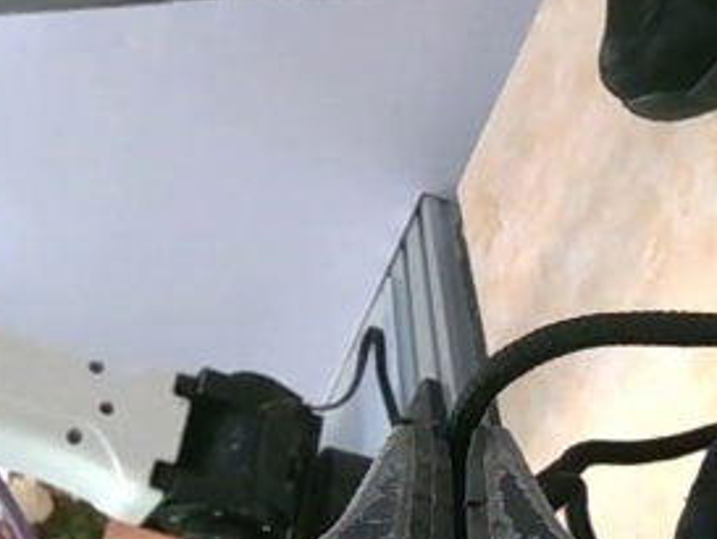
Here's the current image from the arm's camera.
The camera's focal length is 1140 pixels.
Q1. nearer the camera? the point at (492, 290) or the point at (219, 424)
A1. the point at (219, 424)

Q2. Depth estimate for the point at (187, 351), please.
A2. 93.2 centimeters

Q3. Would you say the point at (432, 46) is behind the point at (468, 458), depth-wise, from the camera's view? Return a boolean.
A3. true

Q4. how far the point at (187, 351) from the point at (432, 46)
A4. 32.0 centimeters

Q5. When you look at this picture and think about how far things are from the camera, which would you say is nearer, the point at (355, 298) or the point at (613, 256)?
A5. the point at (613, 256)

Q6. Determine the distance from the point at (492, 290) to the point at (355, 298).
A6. 27.1 centimeters

